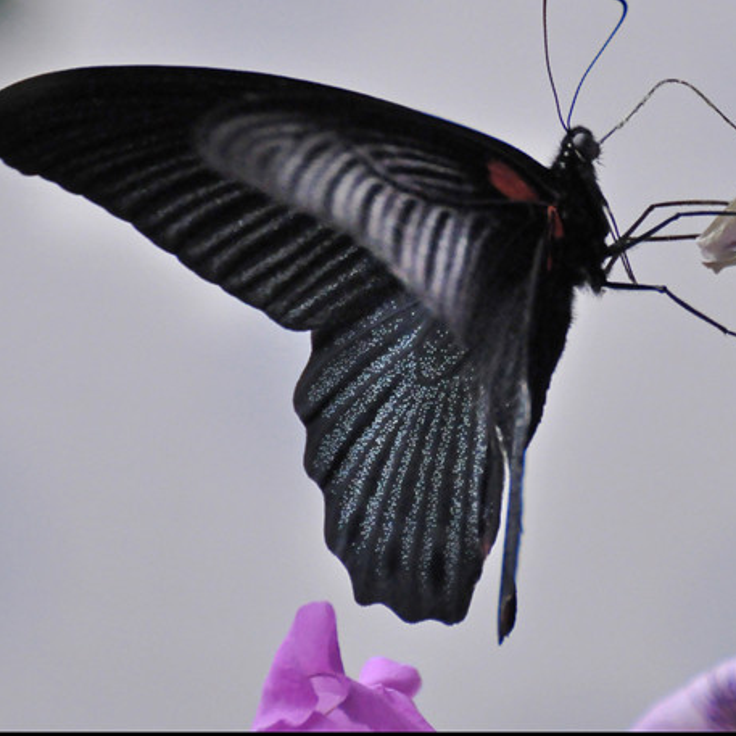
- What is the distance between the camera and the black butterfly, in cm? Just the number.
= 30.3
